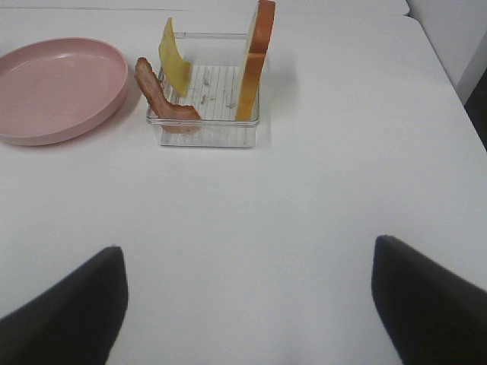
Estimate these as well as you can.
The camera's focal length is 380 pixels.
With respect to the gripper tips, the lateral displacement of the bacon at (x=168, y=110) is 8.3 centimeters to the left.
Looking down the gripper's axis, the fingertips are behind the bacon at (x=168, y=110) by 35.5 centimeters.
